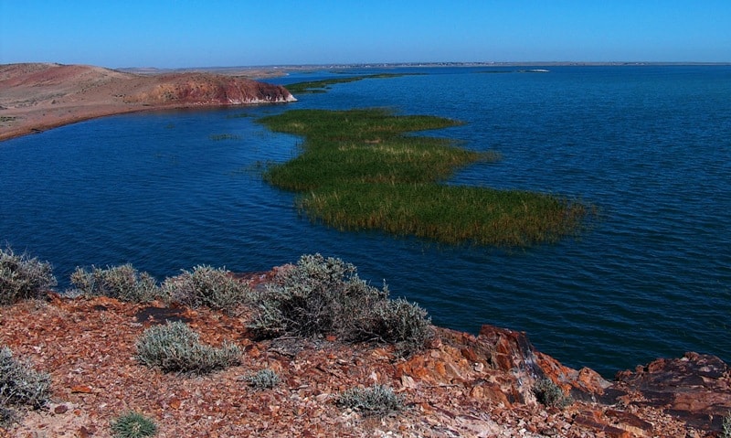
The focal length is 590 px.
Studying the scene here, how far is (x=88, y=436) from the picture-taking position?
8.00m

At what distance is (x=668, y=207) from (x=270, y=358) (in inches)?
918

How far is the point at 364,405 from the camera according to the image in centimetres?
888

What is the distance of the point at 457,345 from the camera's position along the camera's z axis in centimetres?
1202

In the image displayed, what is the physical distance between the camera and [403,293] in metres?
19.4

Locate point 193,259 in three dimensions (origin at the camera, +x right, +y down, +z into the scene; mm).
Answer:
(-6860, 1601, 23359)

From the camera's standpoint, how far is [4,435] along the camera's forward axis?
7785 millimetres

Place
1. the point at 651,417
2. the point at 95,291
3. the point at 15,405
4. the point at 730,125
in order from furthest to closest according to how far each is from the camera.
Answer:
the point at 730,125
the point at 95,291
the point at 651,417
the point at 15,405

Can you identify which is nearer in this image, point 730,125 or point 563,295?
point 563,295

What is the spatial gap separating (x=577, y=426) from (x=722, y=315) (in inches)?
419

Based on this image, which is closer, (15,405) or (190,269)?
(15,405)

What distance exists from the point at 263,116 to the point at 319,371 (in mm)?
66302

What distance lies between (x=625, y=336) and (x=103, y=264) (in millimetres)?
18549

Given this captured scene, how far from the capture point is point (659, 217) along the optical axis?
26.2 m

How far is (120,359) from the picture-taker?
10.4 metres

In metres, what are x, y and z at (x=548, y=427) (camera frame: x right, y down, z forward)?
(2.90, 3.30, 9.28)

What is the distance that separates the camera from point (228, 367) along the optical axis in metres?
10.3

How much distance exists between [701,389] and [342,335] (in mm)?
7273

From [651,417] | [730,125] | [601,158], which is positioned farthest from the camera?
[730,125]

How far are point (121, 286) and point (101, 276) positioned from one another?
77cm

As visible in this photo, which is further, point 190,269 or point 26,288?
point 190,269

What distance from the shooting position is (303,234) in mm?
26250

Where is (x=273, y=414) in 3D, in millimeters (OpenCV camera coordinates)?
(-1381, 2941, 8820)
